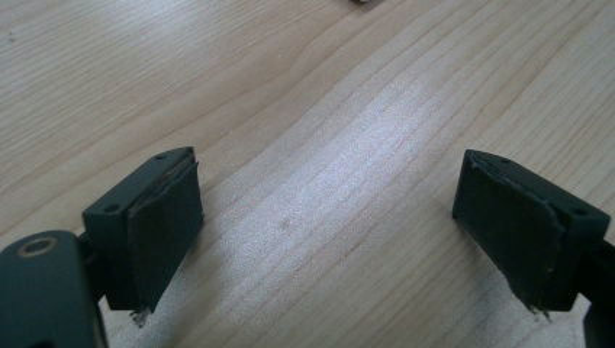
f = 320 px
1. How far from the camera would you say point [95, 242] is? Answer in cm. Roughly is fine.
6 centimeters
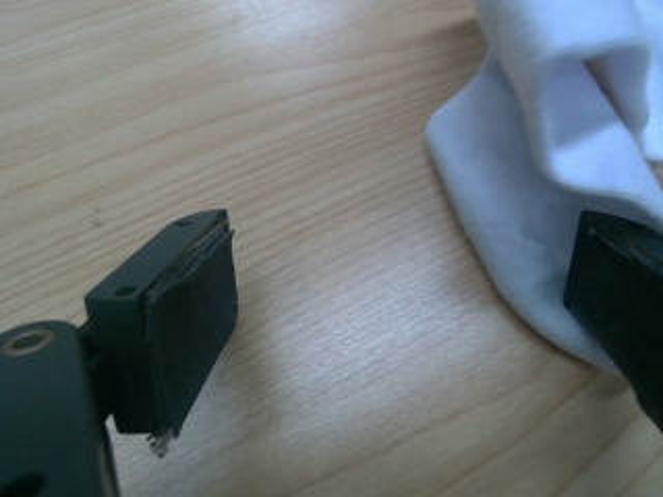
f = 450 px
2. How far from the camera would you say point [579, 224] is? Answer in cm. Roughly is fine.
8 centimeters
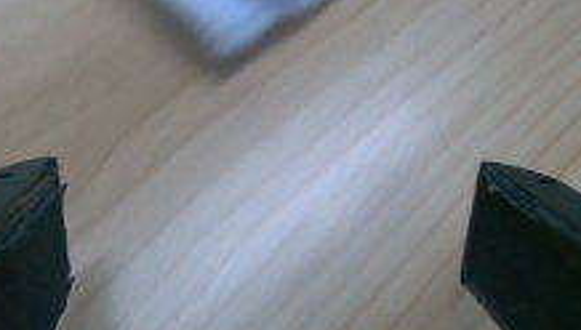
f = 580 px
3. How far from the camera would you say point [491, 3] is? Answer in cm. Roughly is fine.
17 centimeters
